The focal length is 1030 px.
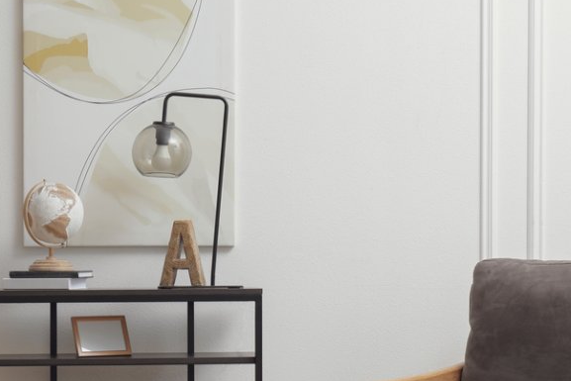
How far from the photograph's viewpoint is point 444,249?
3.58m

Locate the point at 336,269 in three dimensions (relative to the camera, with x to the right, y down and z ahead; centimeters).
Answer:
(17, 27, 354)

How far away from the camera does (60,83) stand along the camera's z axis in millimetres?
3451

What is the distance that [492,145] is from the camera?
361 centimetres

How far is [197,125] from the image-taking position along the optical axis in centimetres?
349

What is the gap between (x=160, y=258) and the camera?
3474mm

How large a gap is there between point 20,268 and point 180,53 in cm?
91

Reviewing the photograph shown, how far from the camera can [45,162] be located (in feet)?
11.2

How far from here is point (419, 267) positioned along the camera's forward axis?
357 centimetres

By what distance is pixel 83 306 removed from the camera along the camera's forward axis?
137 inches

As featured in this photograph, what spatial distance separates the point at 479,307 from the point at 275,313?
683 mm

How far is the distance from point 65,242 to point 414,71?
1.31 meters

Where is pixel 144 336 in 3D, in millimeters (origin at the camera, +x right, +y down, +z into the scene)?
(-473, 494, 3447)

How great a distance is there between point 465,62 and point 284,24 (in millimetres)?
629

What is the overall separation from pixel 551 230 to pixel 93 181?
1.56 m

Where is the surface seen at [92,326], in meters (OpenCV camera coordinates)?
(-0.63, 0.44, 3.30)

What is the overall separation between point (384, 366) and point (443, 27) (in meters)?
1.17

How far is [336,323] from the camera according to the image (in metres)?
3.53
